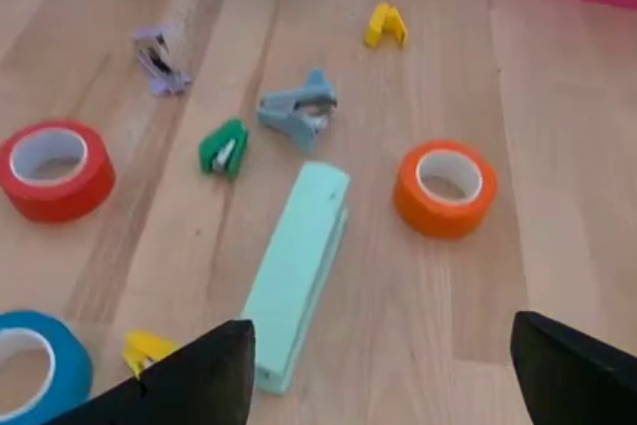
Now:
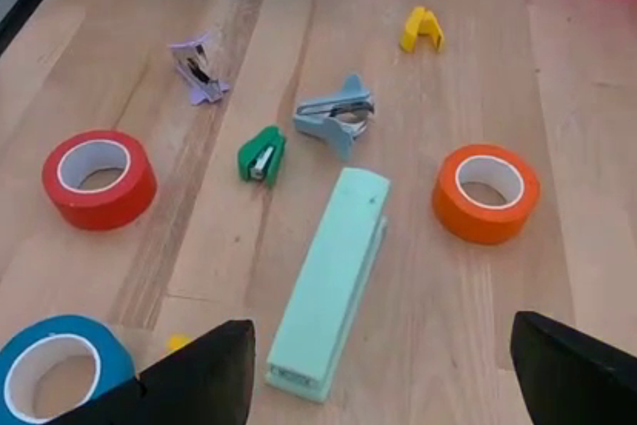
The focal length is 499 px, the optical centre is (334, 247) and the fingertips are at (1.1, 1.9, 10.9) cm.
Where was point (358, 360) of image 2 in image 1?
[318, 353]
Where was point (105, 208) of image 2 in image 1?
[60, 200]
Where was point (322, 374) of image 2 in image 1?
[282, 367]
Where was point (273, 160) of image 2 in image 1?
[235, 154]
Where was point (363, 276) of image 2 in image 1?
[324, 270]
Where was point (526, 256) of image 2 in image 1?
[484, 250]
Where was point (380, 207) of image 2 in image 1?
[341, 202]
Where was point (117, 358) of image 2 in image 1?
[73, 353]
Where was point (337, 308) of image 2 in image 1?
[298, 302]
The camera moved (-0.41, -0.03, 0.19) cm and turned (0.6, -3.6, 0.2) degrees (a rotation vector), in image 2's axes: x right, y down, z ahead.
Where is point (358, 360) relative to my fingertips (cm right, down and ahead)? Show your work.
Same point in image 1: (318, 353)
Lens distortion: small
Corrected for the turn = (318, 353) rotated by (-0.6, 3.6, -0.2) degrees = (350, 358)
Disparity in x = 350 − 358 = -8 px, too small to triangulate
Estimated depth ≈ 26.6 cm
Right of the camera = (x − centre x) × depth ÷ focal length = (358 − 334) × 26.6 ÷ 499 = 1.3 cm
Down from the camera = (y − centre y) × depth ÷ focal length = (360 − 247) × 26.6 ÷ 499 = 6.0 cm
Offset = (right, down, depth) − fingertips = (1.3, 6.0, 26.6) − (1.1, 1.9, 10.9) = (0.2, 4.1, 15.7) cm
Between the fingers? no
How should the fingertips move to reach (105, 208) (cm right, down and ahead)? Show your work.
Same point in image 1: (60, 200)
Lens distortion: small
Corrected for the turn = (60, 200) rotated by (-0.6, 3.6, -0.2) degrees = (100, 208)
Disparity in x = 100 − 105 = -5 px, too small to triangulate
Estimated depth ≈ 28.6 cm
Right of the camera = (x − centre x) × depth ÷ focal length = (105 − 334) × 28.6 ÷ 499 = -13.1 cm
Down from the camera = (y − centre y) × depth ÷ focal length = (208 − 247) × 28.6 ÷ 499 = -2.2 cm
Offset = (right, down, depth) − fingertips = (-13.1, -2.2, 28.6) − (1.1, 1.9, 10.9) = (-14.2, -4.1, 17.7) cm
Between the fingers? no
